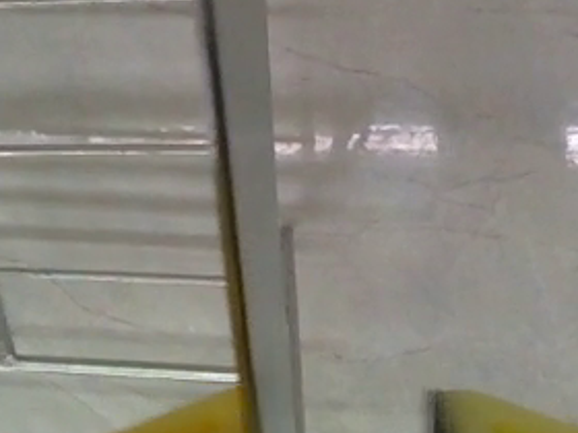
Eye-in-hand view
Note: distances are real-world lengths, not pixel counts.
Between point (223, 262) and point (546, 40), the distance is 9.3 cm.
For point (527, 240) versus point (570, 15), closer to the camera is point (570, 15).
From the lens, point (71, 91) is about 18.3 cm away.
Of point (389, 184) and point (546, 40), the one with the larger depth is point (389, 184).
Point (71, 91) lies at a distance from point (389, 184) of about 7.4 cm.
